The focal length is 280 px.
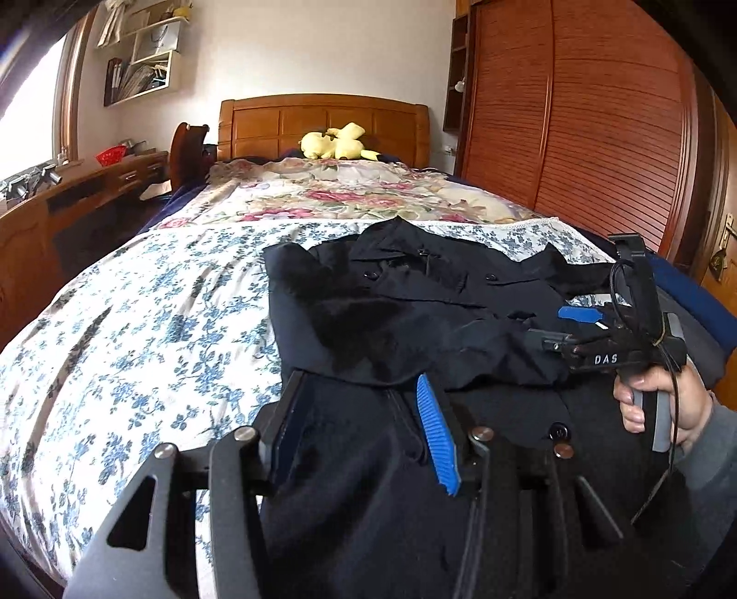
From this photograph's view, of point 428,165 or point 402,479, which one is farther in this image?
point 428,165

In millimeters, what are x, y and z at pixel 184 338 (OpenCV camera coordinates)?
(-224, 39, 297)

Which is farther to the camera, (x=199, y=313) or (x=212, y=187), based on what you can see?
(x=212, y=187)

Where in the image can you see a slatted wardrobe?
[599, 138]

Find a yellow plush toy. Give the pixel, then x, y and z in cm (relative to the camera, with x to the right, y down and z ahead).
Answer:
[339, 145], at (-16.1, -95.9, 149.2)

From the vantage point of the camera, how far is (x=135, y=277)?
1.334 ft

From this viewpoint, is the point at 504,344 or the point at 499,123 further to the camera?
the point at 499,123

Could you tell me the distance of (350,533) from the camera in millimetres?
130

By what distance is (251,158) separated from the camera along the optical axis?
57.24 inches

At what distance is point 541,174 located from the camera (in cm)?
97.9

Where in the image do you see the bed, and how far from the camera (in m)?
(138, 332), 0.292 m

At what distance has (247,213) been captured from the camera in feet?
2.437

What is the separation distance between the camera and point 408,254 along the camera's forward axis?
518mm

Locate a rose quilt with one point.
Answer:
(350,194)

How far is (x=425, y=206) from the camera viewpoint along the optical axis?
0.898m

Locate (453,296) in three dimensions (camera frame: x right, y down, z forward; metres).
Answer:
(0.130, -0.016, 0.405)

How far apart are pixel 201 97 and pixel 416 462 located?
2197mm

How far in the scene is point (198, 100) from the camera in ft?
4.190

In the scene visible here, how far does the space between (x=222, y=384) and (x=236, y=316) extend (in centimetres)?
11.9

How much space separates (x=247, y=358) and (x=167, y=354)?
106 millimetres

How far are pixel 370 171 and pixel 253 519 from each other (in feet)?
5.184
